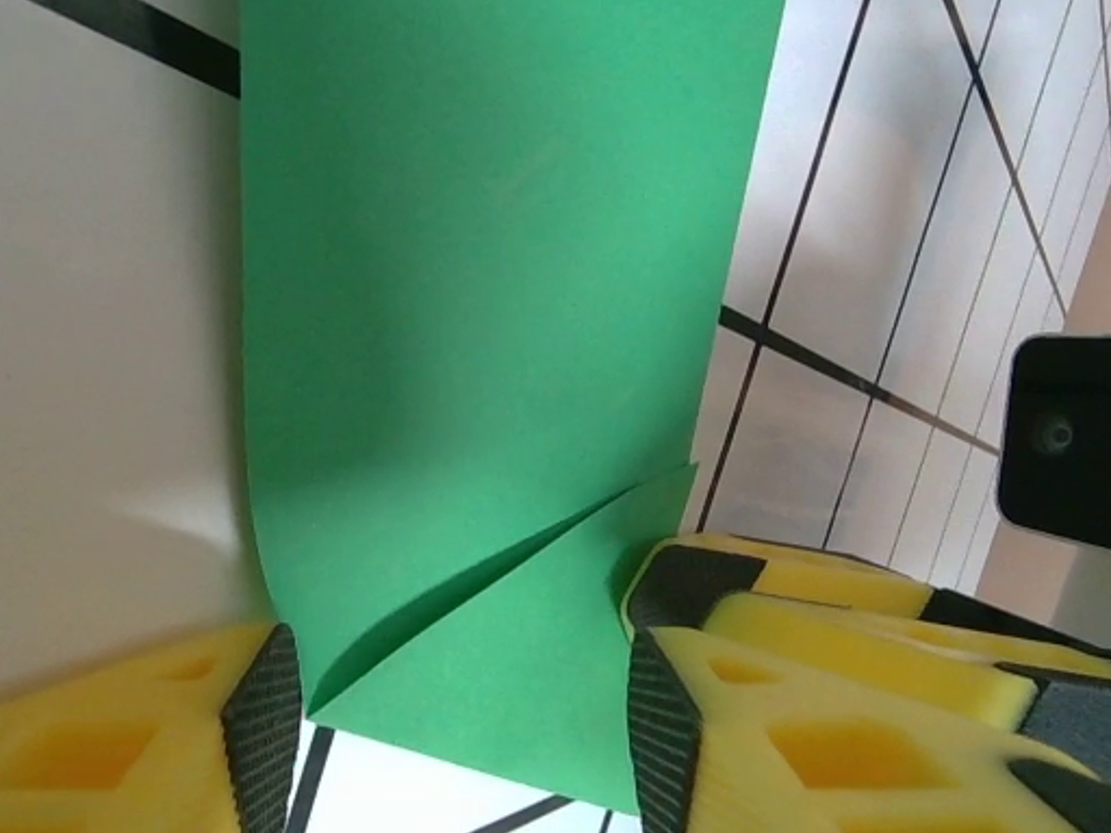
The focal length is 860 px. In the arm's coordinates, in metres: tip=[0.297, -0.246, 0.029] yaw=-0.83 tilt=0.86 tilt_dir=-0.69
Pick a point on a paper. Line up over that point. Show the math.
Paper: pixel (511, 31)
Spot straight below the gripper: (355, 599)
Gap right in the picture ~ 0.025 m
Gap up in the picture ~ 0.065 m
Picture right, in the arm's axes = (cos(yaw), sin(yaw)) = (cos(-0.83), sin(-0.83)) = (0.675, -0.738)
Picture up, in the arm's axes = (-sin(yaw), cos(yaw)) = (0.738, 0.675)
Move = gap right * picture right + gap up * picture up = 0.025 * (0.675, -0.738) + 0.065 * (0.738, 0.675) = (0.065, 0.025) m
New position = tip + move = (0.297, -0.246) + (0.065, 0.025) = (0.362, -0.221) m
Distance to move = sqrt(0.065**2 + 0.025**2) = 0.070 m
Lined up to begin with (within 0.02 m)? 0.070 >= 0.02, so no
